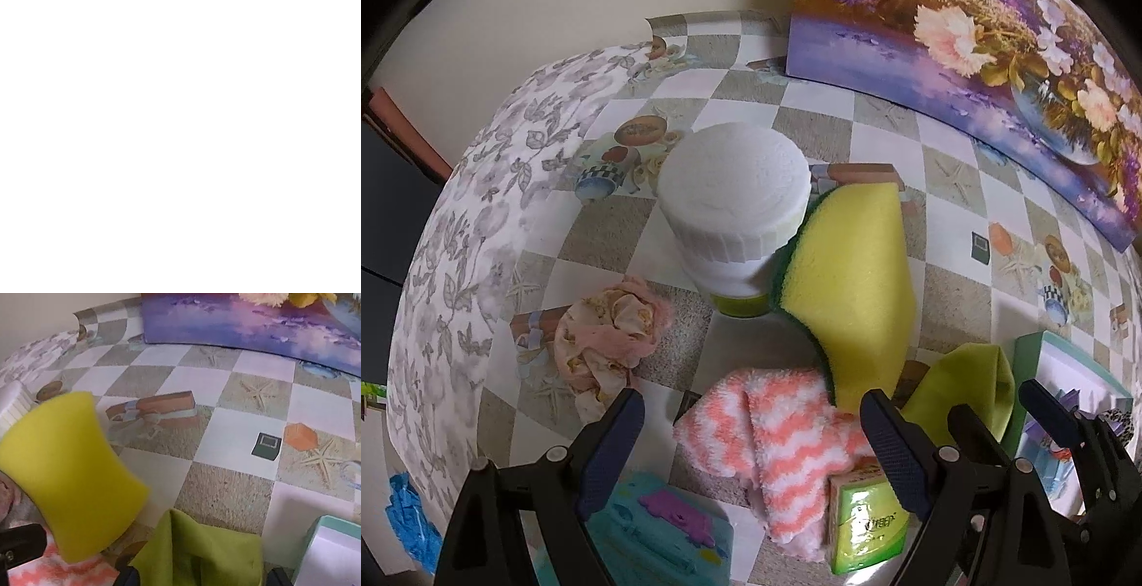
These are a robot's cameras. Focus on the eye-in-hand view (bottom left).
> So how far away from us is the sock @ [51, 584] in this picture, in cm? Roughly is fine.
About 12 cm.
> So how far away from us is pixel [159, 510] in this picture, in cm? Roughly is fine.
About 18 cm.
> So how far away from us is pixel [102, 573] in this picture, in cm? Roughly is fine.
About 14 cm.
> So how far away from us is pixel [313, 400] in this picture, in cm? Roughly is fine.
About 22 cm.
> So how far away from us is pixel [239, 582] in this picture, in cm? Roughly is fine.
About 10 cm.
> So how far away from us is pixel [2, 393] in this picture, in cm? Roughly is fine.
About 15 cm.
